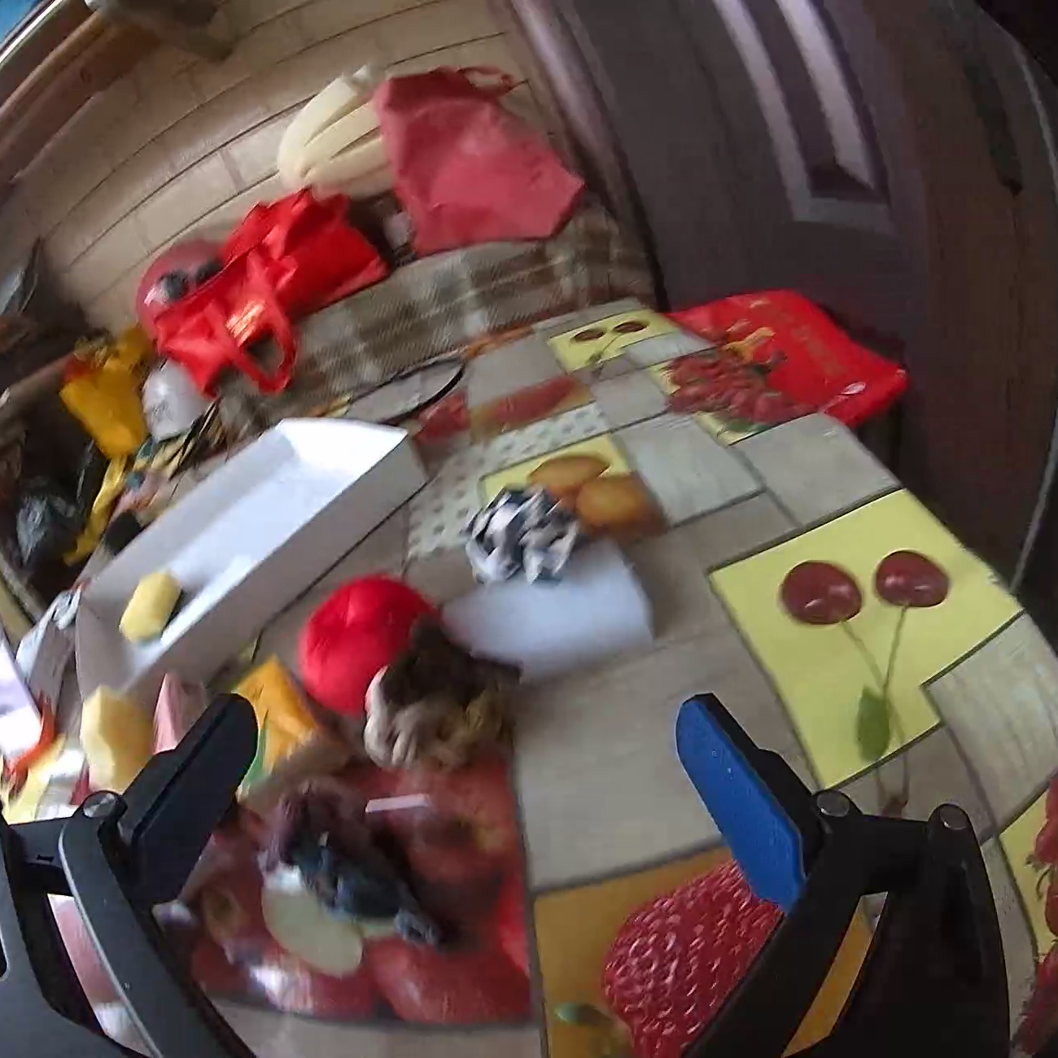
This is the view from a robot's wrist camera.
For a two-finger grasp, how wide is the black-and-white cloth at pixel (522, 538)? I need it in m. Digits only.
0.037
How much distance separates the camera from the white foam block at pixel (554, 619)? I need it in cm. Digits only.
20.4
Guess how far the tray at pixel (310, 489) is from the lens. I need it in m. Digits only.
0.440
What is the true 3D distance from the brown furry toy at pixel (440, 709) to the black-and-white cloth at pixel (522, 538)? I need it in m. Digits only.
0.082
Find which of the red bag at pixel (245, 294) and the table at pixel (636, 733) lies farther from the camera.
red bag
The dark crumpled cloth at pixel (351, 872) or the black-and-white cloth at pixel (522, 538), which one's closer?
dark crumpled cloth
